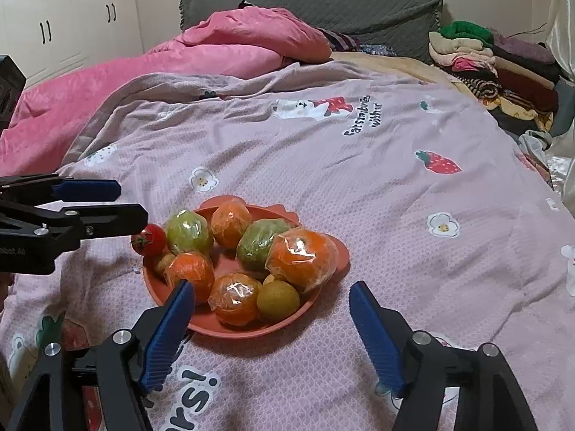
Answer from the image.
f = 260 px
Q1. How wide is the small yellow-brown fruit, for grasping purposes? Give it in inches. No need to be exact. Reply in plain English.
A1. The real-world width of the small yellow-brown fruit is close to 1 inch.

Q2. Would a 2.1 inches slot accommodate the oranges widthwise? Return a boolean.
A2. True

